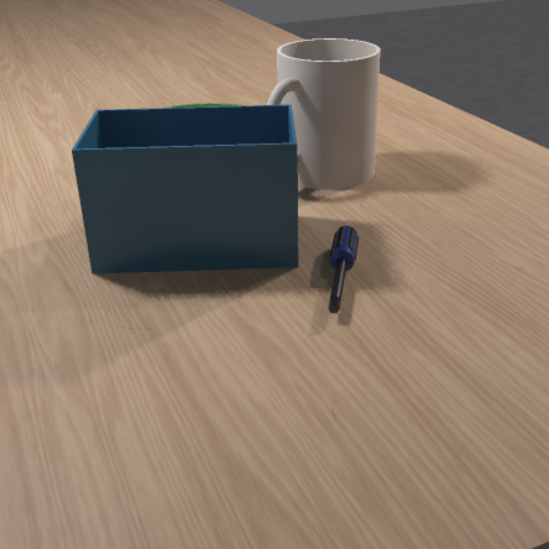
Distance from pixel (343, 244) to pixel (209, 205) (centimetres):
9.4
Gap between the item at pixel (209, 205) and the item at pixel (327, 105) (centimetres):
3.3
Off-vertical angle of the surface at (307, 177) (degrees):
0
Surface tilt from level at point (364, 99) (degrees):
90
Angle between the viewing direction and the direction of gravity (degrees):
61
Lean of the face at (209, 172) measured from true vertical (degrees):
0
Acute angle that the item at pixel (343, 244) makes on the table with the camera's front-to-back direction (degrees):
10
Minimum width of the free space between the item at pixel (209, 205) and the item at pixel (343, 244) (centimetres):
2.1
